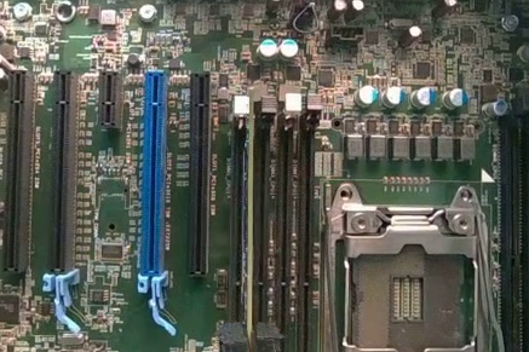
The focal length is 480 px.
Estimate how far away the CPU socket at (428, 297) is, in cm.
21.6
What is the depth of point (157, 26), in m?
0.223
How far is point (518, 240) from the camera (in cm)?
21.7
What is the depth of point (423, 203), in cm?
22.0
